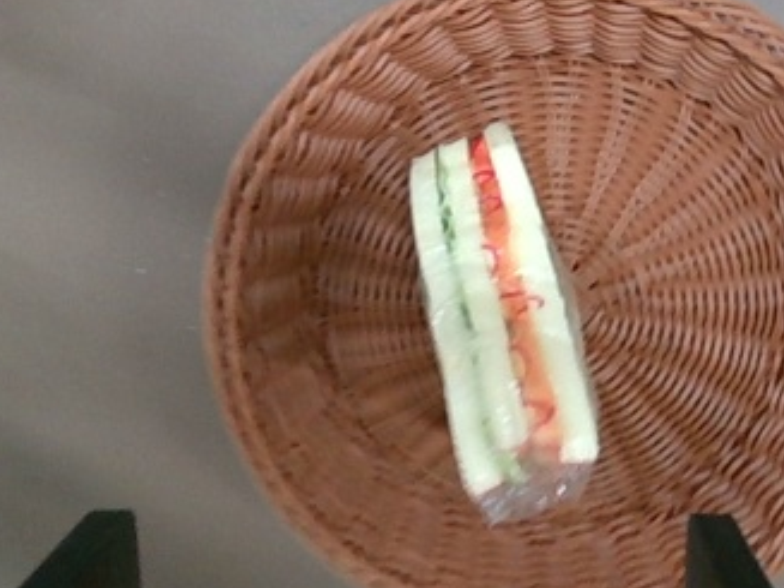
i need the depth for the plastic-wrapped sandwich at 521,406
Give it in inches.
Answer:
Approximately 12.7 inches.
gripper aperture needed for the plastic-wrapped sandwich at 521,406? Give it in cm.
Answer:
Roughly 5.2 centimeters.
